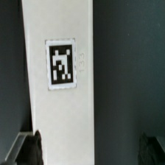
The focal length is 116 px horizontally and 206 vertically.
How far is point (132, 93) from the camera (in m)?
0.148
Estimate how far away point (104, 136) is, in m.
0.152
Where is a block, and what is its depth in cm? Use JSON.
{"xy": [63, 88], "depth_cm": 10.7}
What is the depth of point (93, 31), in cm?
13.3
